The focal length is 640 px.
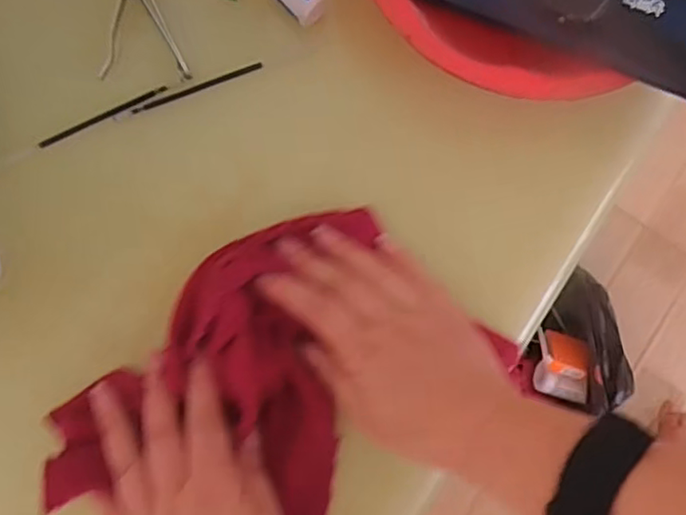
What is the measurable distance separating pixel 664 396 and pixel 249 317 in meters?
0.800

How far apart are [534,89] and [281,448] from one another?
244 mm

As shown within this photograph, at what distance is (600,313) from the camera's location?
0.844m

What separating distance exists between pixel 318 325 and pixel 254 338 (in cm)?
3.5

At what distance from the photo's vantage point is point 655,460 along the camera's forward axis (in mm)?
244

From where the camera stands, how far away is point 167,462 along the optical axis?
0.331 meters

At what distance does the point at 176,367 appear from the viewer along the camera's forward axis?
0.338 metres

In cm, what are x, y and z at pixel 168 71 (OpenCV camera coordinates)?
(-10.1, -10.8, 37.5)

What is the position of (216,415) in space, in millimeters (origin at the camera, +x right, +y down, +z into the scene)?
(-67, 84, 337)

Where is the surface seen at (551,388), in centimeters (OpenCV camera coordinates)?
(28.9, 18.2, 87.0)

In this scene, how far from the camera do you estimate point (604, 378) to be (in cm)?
82.9

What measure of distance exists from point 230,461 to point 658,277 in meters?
0.819

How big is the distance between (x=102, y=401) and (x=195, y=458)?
0.205 feet

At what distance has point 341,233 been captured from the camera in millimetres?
370

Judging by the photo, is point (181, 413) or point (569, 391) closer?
point (181, 413)

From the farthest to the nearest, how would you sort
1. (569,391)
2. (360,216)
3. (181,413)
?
(569,391)
(360,216)
(181,413)

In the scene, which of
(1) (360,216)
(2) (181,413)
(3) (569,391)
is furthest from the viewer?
(3) (569,391)

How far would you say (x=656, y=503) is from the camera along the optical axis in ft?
0.768

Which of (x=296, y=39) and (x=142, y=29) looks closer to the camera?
(x=142, y=29)

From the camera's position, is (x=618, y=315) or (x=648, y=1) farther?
(x=618, y=315)

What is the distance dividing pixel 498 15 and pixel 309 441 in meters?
0.265

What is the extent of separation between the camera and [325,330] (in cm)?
33.3

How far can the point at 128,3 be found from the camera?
36.7 cm
